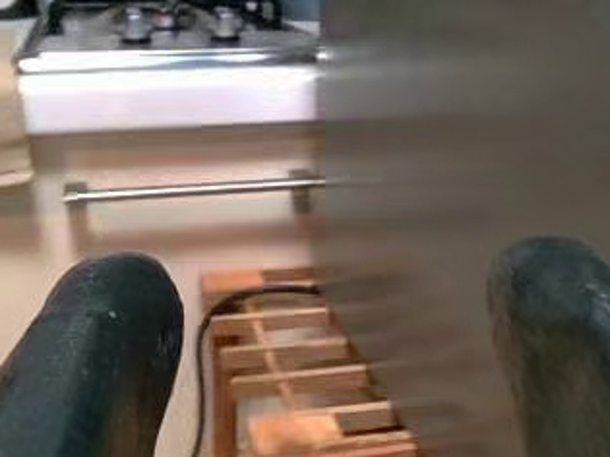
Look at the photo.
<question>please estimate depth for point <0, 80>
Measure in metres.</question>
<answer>0.565 m.</answer>
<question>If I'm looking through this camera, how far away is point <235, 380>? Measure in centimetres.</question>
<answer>51.1 cm.</answer>
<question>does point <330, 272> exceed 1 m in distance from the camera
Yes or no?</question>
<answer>No.</answer>
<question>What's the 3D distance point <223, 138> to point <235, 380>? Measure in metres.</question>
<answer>0.203 m.</answer>
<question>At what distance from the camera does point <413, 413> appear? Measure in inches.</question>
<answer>17.5 in.</answer>
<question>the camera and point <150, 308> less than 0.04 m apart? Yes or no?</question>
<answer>No.</answer>
